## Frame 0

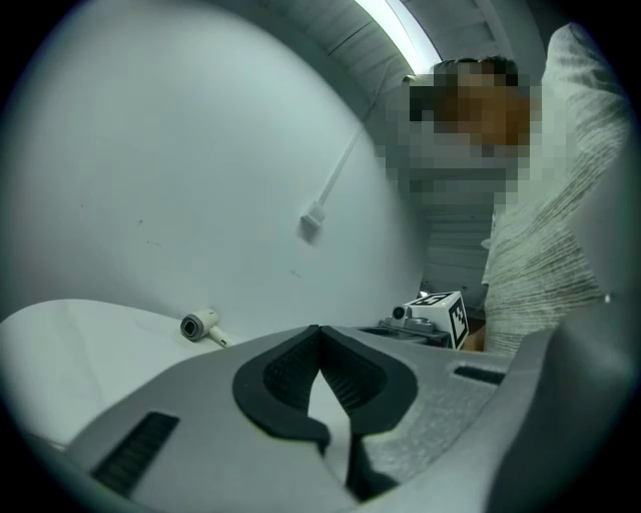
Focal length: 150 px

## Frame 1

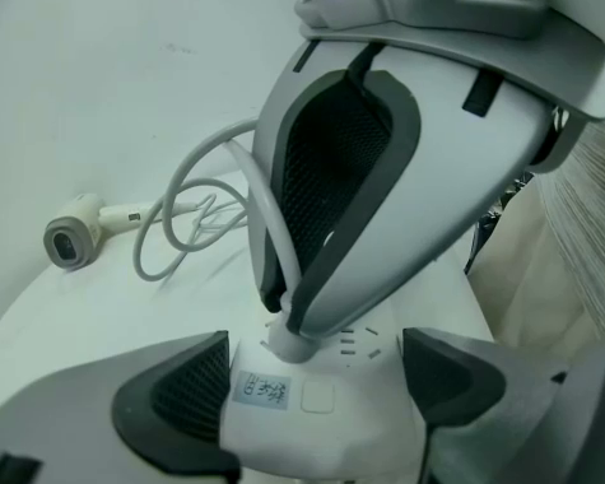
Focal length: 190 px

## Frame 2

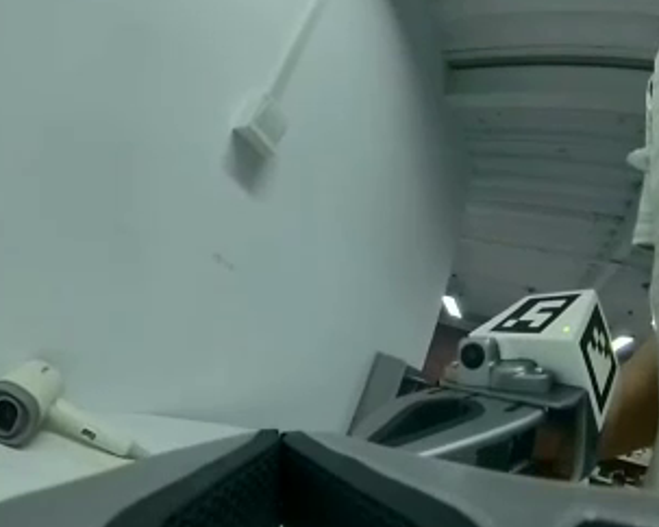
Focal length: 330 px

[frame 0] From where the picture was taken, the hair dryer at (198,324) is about 13 in away.
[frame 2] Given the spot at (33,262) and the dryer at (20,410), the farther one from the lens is the spot at (33,262).
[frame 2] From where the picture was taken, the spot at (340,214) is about 37 in away.
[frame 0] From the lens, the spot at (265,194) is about 21 in away.
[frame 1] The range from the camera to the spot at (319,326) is 3 in.
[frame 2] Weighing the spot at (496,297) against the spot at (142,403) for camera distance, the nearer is the spot at (142,403).
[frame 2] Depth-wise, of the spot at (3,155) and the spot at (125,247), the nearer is the spot at (3,155).
